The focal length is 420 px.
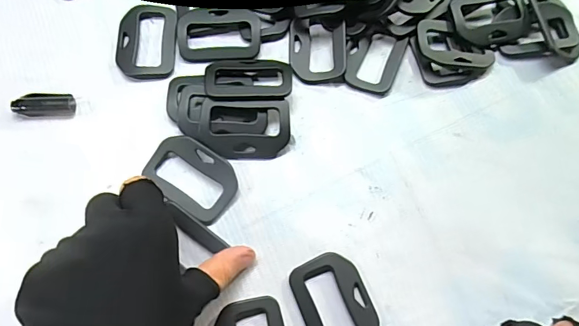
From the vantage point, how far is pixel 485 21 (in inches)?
13.13

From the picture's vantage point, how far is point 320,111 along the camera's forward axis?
11.90 inches

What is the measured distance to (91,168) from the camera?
0.912ft

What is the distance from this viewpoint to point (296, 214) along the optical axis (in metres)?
0.275

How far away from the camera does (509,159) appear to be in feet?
0.963

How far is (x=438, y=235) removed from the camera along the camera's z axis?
271 millimetres

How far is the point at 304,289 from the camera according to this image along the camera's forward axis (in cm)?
25.6

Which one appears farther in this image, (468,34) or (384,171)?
(468,34)

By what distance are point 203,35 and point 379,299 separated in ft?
0.742

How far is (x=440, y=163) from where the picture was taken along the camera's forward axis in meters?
0.290

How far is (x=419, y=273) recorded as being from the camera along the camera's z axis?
0.866 feet

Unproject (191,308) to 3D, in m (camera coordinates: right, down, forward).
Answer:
(-0.049, 0.072, 0.210)

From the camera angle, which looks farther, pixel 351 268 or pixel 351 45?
pixel 351 45

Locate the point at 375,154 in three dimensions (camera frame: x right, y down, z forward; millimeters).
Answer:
(59, -6, 292)

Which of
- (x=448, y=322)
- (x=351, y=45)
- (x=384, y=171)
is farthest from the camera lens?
(x=351, y=45)

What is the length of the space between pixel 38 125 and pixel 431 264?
277mm

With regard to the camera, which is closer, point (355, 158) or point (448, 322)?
point (448, 322)

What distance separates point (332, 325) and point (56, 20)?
29.6 centimetres

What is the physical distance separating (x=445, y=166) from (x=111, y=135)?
0.229 m

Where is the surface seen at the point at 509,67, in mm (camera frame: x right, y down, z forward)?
(165, -72, 318)

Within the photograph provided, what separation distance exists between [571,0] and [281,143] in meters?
0.267

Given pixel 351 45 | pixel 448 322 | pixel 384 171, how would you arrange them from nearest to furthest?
1. pixel 448 322
2. pixel 384 171
3. pixel 351 45

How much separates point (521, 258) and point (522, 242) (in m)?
0.010
